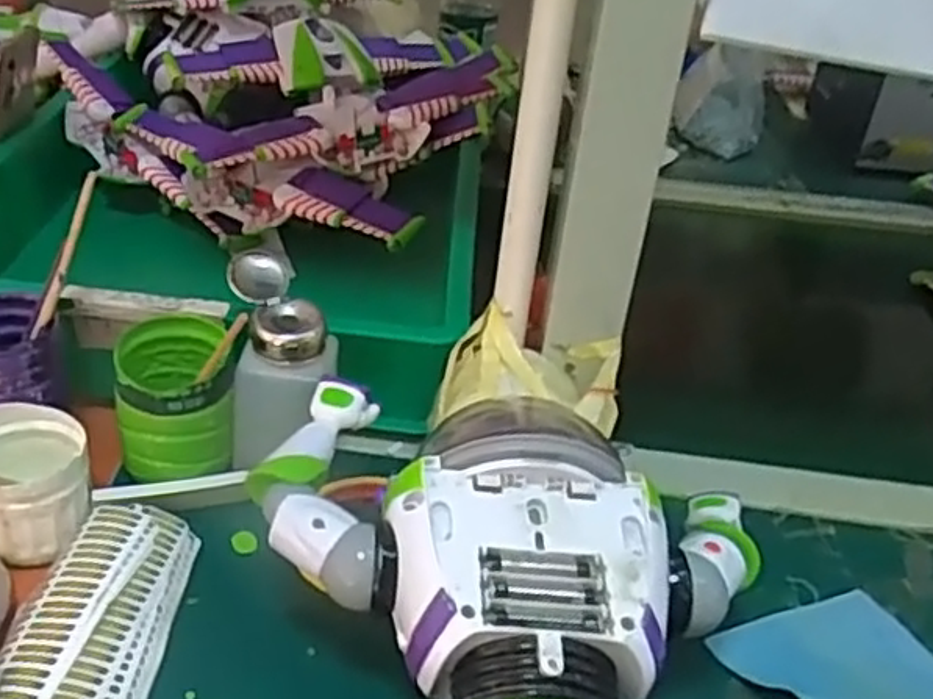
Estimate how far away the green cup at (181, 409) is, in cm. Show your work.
Edge pixels: (174, 314), (174, 480)
Physical span ≈ 9.3 cm
Span in the image = 480 - 314 = 166 px
Focal length ≈ 960 px
Distance = focal length · physical span / span in the image = 960 · 9.3 / 166 = 53.8 cm
